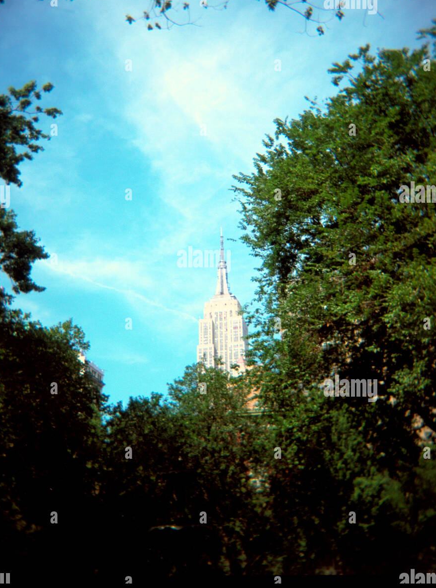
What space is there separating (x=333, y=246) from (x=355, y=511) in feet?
31.4

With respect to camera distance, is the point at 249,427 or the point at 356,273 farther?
the point at 249,427

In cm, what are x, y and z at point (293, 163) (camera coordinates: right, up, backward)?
(319, 551, -2021)

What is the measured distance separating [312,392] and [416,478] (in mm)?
4268

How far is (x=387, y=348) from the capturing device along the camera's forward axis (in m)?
16.7

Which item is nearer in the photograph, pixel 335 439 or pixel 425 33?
pixel 425 33

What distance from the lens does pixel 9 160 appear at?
12656 millimetres

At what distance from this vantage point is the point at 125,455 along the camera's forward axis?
63.7ft

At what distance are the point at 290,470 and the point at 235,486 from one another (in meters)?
2.22

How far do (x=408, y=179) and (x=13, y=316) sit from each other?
12652mm

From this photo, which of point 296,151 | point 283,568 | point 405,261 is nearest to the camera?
point 405,261

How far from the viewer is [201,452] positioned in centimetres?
2010

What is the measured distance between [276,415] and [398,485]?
15.5 ft

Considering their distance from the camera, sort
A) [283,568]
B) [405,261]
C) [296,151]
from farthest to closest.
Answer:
[296,151], [283,568], [405,261]

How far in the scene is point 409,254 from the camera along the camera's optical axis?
1475 cm

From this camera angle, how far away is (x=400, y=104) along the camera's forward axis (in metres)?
16.2

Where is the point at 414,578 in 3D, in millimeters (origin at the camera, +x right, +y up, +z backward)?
(3844, -5557, -9611)

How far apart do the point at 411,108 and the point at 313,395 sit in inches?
414

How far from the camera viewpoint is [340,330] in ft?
55.7

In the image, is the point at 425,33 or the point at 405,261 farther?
the point at 405,261

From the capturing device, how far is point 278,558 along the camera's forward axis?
58.0 feet

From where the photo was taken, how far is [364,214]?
16.2m

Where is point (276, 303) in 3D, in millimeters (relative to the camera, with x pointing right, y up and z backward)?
(2483, -423, -20567)
